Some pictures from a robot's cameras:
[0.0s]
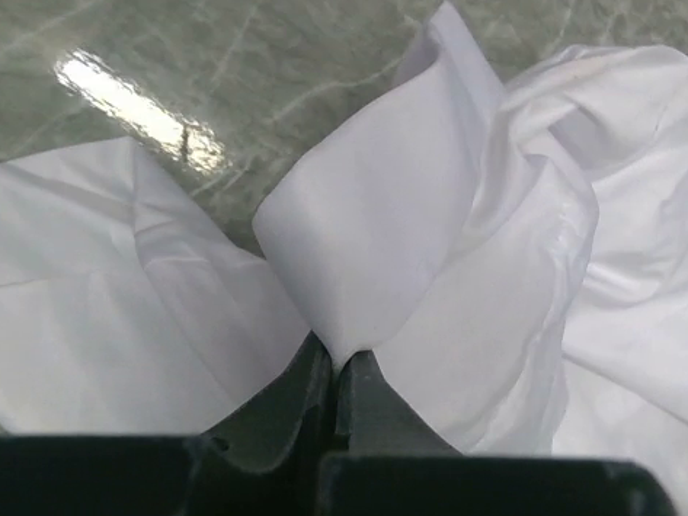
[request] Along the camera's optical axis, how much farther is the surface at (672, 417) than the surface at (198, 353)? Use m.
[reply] 0.108 metres
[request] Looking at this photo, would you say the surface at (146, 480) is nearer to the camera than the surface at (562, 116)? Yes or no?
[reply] Yes
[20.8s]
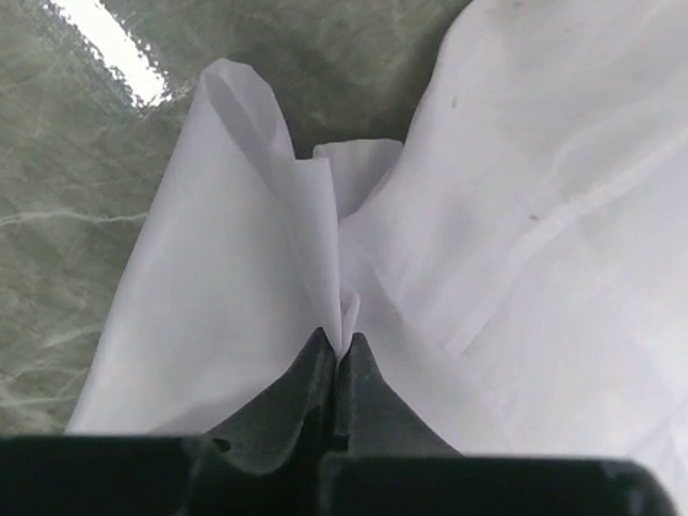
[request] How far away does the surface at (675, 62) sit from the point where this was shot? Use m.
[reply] 0.182 metres
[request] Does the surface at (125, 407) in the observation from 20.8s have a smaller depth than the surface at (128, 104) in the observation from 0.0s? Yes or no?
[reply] Yes
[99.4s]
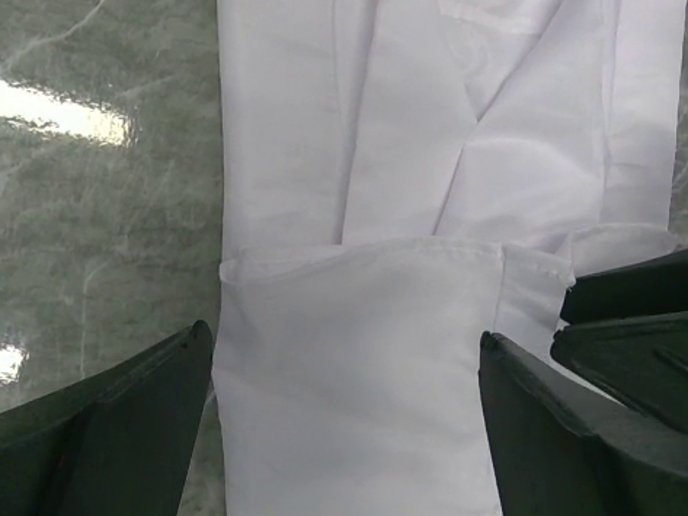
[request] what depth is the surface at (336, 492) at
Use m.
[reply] 0.270 metres
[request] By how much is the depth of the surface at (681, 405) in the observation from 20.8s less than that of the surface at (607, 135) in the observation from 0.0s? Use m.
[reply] 0.060 metres
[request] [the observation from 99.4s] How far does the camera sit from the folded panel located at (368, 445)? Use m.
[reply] 0.271 metres
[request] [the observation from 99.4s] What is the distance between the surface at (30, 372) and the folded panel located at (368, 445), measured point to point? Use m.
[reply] 0.150 metres
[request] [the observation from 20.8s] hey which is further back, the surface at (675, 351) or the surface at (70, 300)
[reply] The surface at (675, 351)
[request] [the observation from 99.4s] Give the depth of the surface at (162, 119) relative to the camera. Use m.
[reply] 0.241 metres
